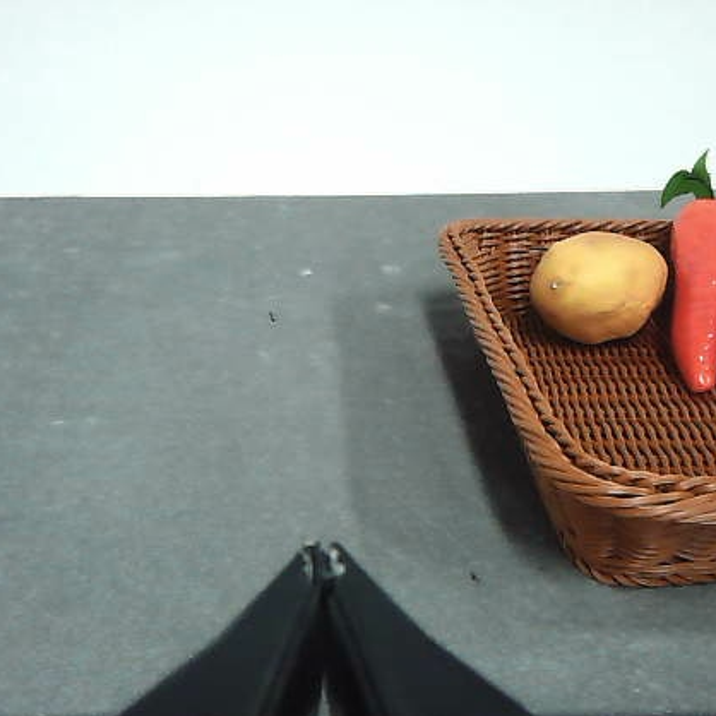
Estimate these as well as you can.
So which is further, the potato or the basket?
The potato.
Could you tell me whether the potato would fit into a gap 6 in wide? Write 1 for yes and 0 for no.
1
